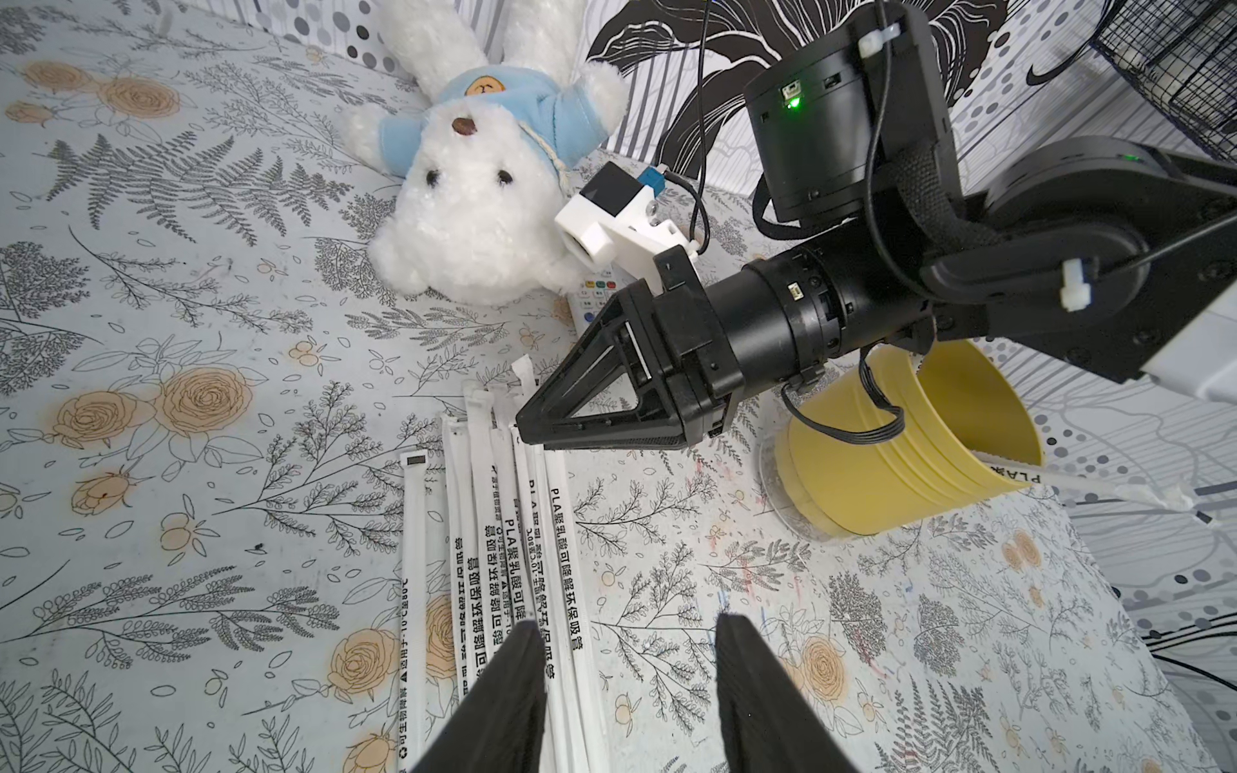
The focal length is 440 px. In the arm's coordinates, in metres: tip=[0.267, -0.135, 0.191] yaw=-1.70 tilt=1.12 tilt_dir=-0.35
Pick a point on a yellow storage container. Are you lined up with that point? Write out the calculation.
Yellow storage container: at (890, 455)
Going straight down, the gripper lands at: (487, 678)
Error right in the picture ≈ 0.209 m
Error up in the picture ≈ 0.111 m
Picture right, in the arm's axes = (cos(yaw), sin(yaw)) = (cos(-1.70), sin(-1.70)) = (-0.129, -0.992)
Picture up, in the arm's axes = (-sin(yaw), cos(yaw)) = (0.992, -0.129)
Move = error right * picture right + error up * picture up = 0.209 * (-0.129, -0.992) + 0.111 * (0.992, -0.129) = (0.083, -0.222) m
Target = tip + move = (0.267, -0.135) + (0.083, -0.222) = (0.350, -0.357) m
Length of the move = sqrt(0.083^2 + (-0.222)^2) = 0.237 m
Lined up (within 0.02 m)? 0.237 >= 0.02, so no
